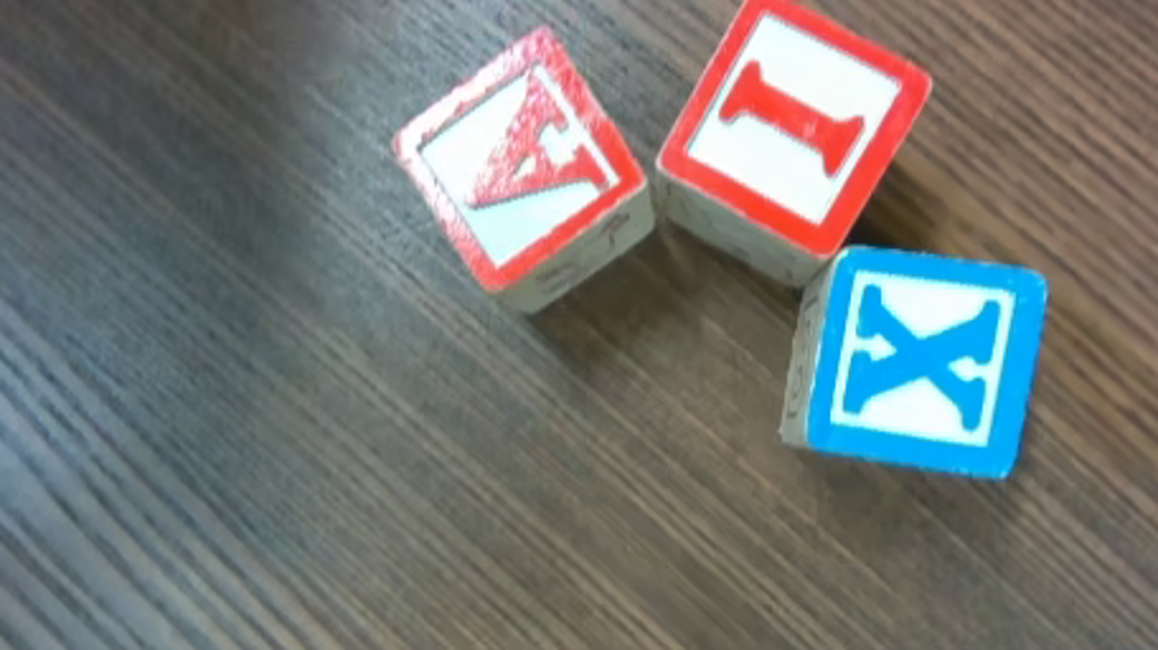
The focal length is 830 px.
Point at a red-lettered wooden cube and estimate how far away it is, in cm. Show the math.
Pixel: (516, 158)
Edge pixels: (447, 230), (609, 121)
Apparent span = sqrt((609 - 447)^2 + (230 - 121)^2) = 195 px
Physical span ≈ 2.9 cm
Distance = focal length * physical span / apparent span = 830 * 2.9 / 195 = 12.3 cm
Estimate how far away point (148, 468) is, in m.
0.17
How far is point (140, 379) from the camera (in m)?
0.17
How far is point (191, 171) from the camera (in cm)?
16.2
